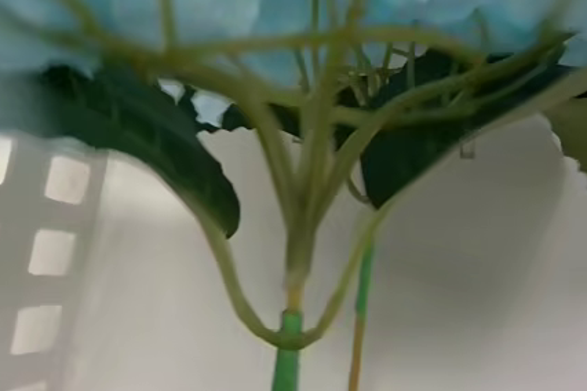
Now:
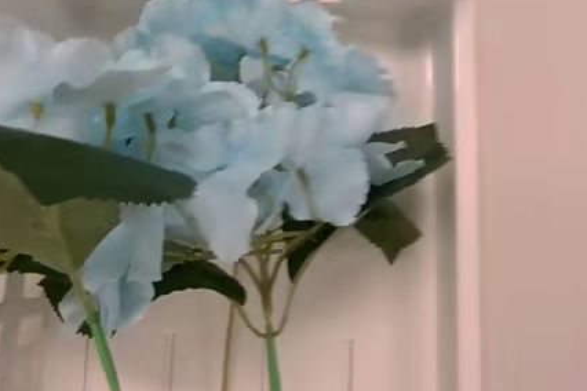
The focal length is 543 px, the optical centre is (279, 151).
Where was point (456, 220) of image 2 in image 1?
out of view
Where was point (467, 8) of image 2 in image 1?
out of view
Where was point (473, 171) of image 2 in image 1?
out of view
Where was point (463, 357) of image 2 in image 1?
out of view
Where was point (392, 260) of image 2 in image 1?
out of view
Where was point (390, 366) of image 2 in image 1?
out of view
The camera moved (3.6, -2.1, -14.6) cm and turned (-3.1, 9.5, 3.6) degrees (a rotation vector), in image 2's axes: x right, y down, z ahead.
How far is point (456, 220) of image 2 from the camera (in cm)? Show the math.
Match in image 1: out of view, so can't triangulate
Depth by eye ≈ 30.8 cm
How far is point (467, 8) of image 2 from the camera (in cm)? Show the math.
Match in image 1: out of view, so can't triangulate
Depth by eye ≈ 32.8 cm
